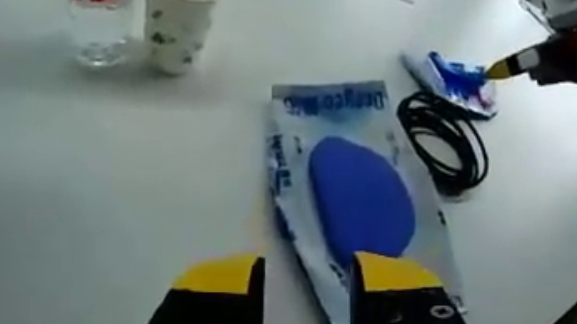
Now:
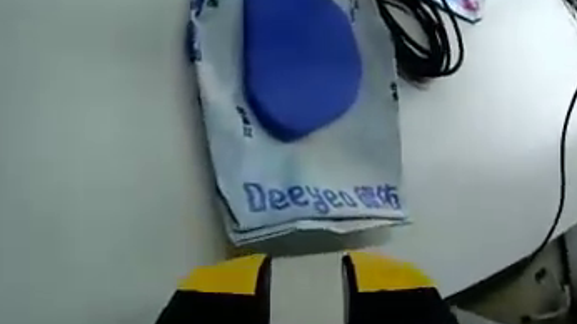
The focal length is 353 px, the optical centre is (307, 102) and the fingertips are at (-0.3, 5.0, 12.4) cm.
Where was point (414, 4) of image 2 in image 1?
[435, 124]
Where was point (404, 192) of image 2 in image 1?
[463, 291]
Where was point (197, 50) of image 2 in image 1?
[292, 231]
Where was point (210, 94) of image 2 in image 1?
[309, 262]
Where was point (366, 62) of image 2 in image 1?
[414, 200]
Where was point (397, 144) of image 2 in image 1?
[451, 256]
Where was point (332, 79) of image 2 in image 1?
[392, 221]
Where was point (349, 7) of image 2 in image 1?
[391, 154]
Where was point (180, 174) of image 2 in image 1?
out of view
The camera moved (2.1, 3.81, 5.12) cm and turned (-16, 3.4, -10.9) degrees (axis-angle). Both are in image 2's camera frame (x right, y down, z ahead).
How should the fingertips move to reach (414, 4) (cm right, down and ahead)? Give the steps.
In image 1: (435, 124)
Lens distortion: too large to triangulate
Estimated depth ≈ 29.8 cm
Right of the camera ≈ 9.6 cm
Down from the camera ≈ -8.8 cm
From the fingertips = (right, down, depth) - fingertips = (9.6, -8.8, 29.8) - (-0.3, 5.0, 12.4) = (9.9, -13.8, 17.4) cm
If I closed now, would that point be between the fingertips? no
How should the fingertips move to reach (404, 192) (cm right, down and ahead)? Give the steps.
In image 1: (463, 291)
Lens distortion: too large to triangulate
Estimated depth ≈ 18.5 cm
Right of the camera ≈ 5.3 cm
Down from the camera ≈ 5.0 cm
From the fingertips = (right, down, depth) - fingertips = (5.3, 5.0, 18.5) - (-0.3, 5.0, 12.4) = (5.6, 0.0, 6.1) cm
If I closed now, would that point be between the fingertips? no
